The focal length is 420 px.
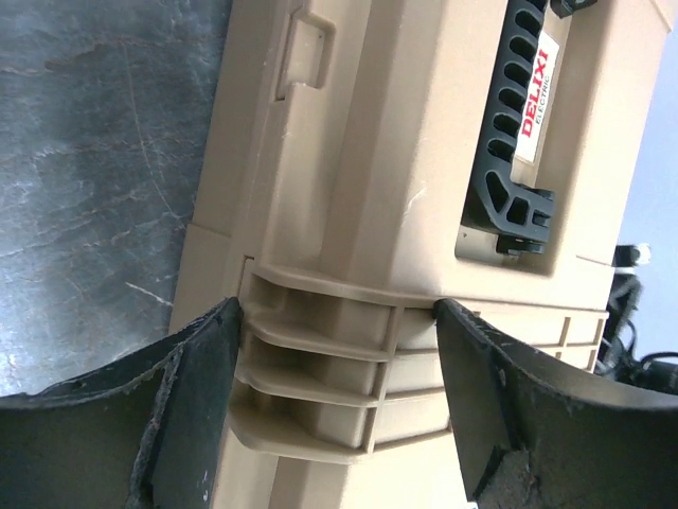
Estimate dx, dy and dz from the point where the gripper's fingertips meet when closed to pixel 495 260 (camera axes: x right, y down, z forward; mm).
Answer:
(74, -17, 49)

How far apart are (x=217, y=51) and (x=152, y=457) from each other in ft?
0.964

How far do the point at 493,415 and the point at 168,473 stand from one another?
71mm

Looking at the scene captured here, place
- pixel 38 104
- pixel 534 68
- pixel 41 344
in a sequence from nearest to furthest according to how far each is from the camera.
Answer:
1. pixel 534 68
2. pixel 38 104
3. pixel 41 344

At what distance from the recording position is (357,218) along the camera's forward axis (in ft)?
0.438

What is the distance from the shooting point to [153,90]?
0.278 metres

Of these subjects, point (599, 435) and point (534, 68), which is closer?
point (599, 435)

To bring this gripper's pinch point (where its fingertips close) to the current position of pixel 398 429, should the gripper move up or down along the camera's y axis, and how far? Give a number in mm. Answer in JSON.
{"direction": "down", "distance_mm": 43}

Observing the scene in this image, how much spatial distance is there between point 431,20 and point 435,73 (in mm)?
16

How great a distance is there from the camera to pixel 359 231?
13.3cm

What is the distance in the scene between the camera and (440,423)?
0.163 metres

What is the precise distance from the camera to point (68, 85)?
0.818 feet

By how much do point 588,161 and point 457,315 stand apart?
0.437 feet

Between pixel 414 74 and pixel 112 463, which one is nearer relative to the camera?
pixel 112 463

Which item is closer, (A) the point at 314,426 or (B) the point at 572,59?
(A) the point at 314,426

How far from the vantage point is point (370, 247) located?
0.436 feet

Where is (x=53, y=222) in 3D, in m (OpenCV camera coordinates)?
(-0.183, -0.021, 0.257)

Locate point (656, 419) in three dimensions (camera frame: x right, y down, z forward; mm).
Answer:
(34, 18, 45)

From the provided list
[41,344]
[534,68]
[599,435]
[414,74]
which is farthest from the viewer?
[41,344]

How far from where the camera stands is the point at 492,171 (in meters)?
0.160

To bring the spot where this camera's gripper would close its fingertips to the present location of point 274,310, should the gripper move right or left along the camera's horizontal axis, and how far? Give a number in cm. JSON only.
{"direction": "left", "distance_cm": 2.2}

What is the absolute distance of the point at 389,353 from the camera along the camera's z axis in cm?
13.5

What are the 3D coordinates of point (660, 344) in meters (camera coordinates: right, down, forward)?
(0.556, 0.156, 0.724)

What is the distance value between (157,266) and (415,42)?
24.4 centimetres

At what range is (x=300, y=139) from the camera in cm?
13.4

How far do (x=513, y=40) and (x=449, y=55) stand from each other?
4.3 cm

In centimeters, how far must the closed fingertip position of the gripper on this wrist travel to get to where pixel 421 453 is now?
6.4
